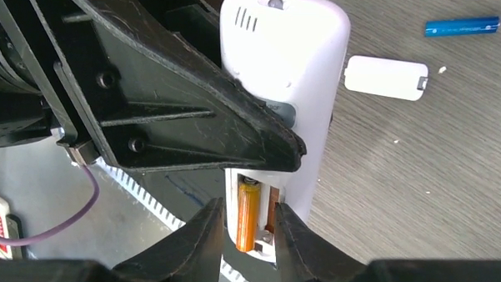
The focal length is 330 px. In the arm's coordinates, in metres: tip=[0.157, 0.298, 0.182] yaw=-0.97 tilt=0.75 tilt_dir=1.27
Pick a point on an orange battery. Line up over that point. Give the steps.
Orange battery: at (249, 188)
Where the gripper would land: (252, 203)
Offset right in the picture ≈ -0.001 m
Offset up in the picture ≈ 0.008 m
Picture right, in the arm's axes = (cos(yaw), sin(yaw)) = (cos(-0.97), sin(-0.97)) = (0.565, -0.825)
Picture up, in the arm's axes = (-sin(yaw), cos(yaw)) = (0.825, 0.565)
Move = offset right × picture right + offset up × picture up = -0.001 × (0.565, -0.825) + 0.008 × (0.825, 0.565) = (0.006, 0.005) m
Target = tip + move = (0.157, 0.298) + (0.006, 0.005) = (0.163, 0.303) m
Distance to move = √(0.006² + 0.005²) = 0.008 m
Lined up before moving (within 0.02 m)? 0.008 < 0.02, so yes
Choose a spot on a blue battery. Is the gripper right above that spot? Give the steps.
Blue battery: at (479, 25)
Where the gripper would land: (252, 203)
Offset right in the picture ≈ 0.083 m
Offset up in the picture ≈ 0.087 m
Picture right, in the arm's axes = (cos(yaw), sin(yaw)) = (cos(-0.97), sin(-0.97)) = (0.565, -0.825)
Picture up, in the arm's axes = (-sin(yaw), cos(yaw)) = (0.825, 0.565)
Move = offset right × picture right + offset up × picture up = 0.083 × (0.565, -0.825) + 0.087 × (0.825, 0.565) = (0.119, -0.019) m
Target = tip + move = (0.157, 0.298) + (0.119, -0.019) = (0.276, 0.279) m
Distance to move = √(0.119² + (-0.019)²) = 0.121 m
Lined up (within 0.02 m)? 0.121 ≥ 0.02, so no
